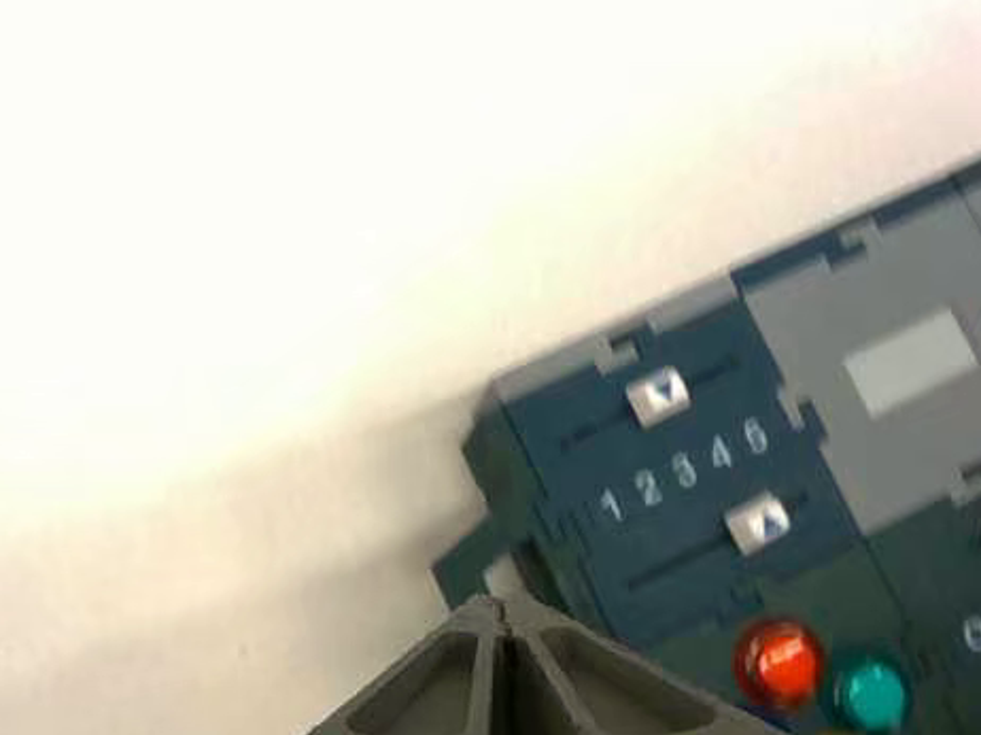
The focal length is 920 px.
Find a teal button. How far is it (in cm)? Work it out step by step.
Position in the image: (869, 691)
Opposite edges: (837, 696), (907, 696)
Apparent size = 907 − 837 = 70 px
Real size ≈ 2.5 cm
Depth = focal length × real size / apparent size = 920 × 2.5 / 70 = 32.9 cm
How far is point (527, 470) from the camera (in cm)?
32.8
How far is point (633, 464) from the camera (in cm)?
33.1
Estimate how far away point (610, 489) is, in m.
0.329
